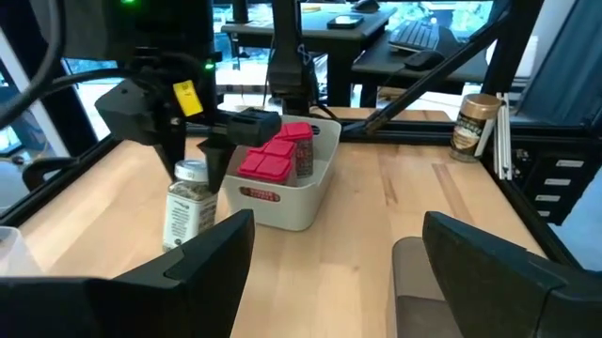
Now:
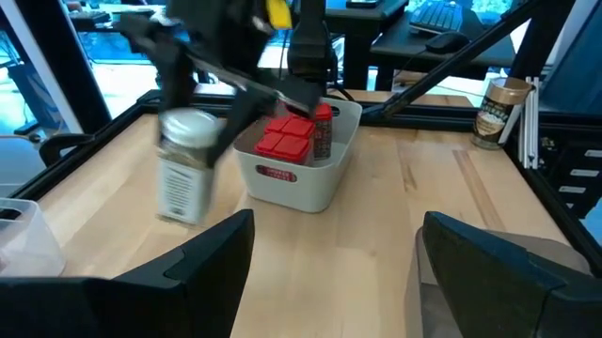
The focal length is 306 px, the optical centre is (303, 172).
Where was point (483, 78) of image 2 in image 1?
[460, 93]
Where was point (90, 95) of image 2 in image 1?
[76, 116]
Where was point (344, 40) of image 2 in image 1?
[327, 59]
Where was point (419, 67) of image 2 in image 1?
[400, 83]
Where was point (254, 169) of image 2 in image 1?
[237, 190]
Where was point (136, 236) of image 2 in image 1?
[121, 259]
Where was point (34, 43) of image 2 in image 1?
[18, 67]
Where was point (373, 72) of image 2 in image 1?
[358, 88]
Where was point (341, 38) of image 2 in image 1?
[324, 57]
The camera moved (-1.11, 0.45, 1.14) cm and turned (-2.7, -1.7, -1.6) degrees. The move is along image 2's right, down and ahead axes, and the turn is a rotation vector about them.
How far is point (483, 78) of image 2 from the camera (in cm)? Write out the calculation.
Match in image 1: (460, 93)
Lens distortion: small
With the camera's turn undone = (460, 93) rotated by (2.7, 1.7, 1.6) degrees = (476, 81)
Disparity in x = 476 - 483 = -7 px, too small to triangulate
Estimated depth ≈ 76.9 cm
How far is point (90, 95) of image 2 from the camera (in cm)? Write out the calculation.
Match in image 1: (76, 116)
Lens distortion: small
With the camera's turn undone = (76, 116) rotated by (2.7, 1.7, 1.6) degrees = (89, 96)
Disparity in x = 89 - 90 = -1 px, too small to triangulate
Estimated depth ≈ 121.6 cm
